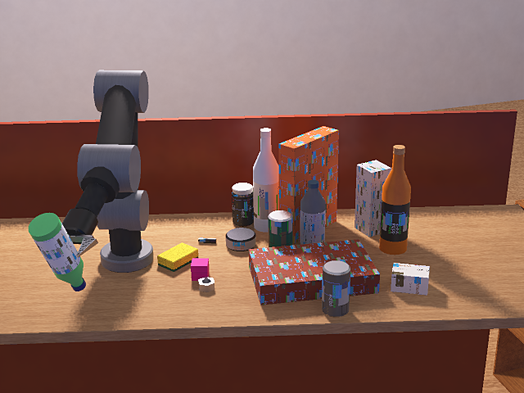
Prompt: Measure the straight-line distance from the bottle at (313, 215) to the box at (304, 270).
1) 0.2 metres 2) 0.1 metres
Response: 1) 0.2 metres

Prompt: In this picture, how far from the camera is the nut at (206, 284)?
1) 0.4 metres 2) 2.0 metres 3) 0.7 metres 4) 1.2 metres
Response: 2) 2.0 metres

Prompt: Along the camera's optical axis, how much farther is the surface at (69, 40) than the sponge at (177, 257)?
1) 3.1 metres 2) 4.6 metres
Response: 1) 3.1 metres

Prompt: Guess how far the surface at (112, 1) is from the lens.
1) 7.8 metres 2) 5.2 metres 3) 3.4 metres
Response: 2) 5.2 metres

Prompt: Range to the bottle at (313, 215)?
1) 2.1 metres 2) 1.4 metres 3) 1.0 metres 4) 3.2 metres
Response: 1) 2.1 metres

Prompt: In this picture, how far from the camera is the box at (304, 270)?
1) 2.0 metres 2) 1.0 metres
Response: 1) 2.0 metres

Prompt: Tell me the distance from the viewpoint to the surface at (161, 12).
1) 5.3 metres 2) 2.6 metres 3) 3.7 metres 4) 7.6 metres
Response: 1) 5.3 metres

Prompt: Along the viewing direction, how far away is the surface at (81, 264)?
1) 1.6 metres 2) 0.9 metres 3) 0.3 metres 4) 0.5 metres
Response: 1) 1.6 metres

